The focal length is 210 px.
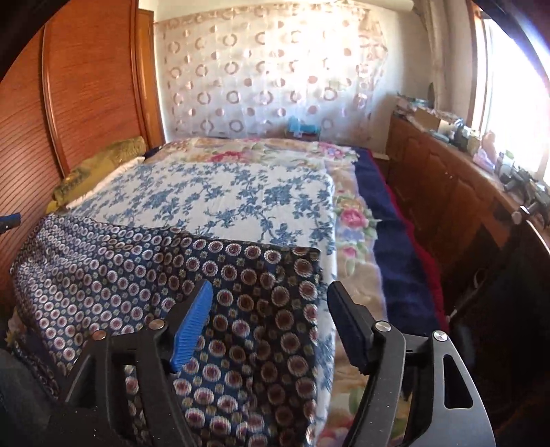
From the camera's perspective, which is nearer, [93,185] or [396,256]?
[93,185]

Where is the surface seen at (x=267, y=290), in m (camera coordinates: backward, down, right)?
(-0.172, 0.053, -0.002)

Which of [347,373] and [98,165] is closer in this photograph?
[347,373]

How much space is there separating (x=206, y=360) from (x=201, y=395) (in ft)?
0.108

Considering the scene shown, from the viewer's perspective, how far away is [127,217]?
313 millimetres

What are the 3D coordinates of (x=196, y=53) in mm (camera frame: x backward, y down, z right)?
(-1470, -1738, -726)

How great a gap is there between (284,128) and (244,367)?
2.106 m

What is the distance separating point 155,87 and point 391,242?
252.5 centimetres

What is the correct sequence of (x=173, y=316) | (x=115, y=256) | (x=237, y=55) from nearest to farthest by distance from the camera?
(x=173, y=316), (x=115, y=256), (x=237, y=55)

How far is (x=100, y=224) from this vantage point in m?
0.276

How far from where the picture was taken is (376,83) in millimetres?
1439

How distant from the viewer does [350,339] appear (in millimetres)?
75

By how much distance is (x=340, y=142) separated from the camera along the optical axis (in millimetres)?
1903

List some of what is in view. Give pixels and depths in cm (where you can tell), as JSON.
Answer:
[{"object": "wooden cabinet", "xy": [457, 192]}, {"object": "dark blue blanket", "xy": [395, 240], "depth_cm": 61.9}]

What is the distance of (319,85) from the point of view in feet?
5.234

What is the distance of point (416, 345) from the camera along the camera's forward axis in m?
0.060

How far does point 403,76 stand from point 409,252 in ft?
6.243

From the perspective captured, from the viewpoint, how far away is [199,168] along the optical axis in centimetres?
44.8
